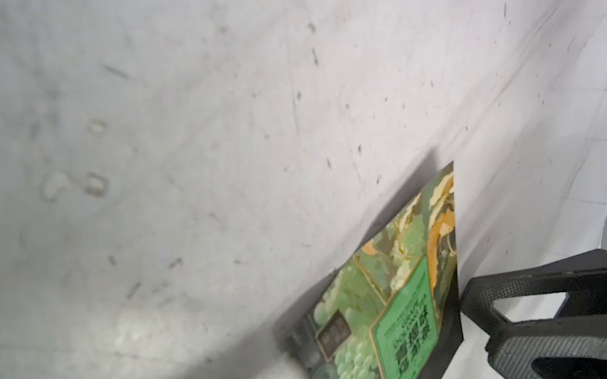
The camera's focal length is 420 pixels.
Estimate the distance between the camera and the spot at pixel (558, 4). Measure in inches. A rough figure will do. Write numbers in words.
Eight inches.
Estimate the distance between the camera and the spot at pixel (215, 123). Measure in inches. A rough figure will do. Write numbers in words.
Three inches.
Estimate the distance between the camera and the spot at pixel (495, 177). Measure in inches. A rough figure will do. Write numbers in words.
Seven inches.
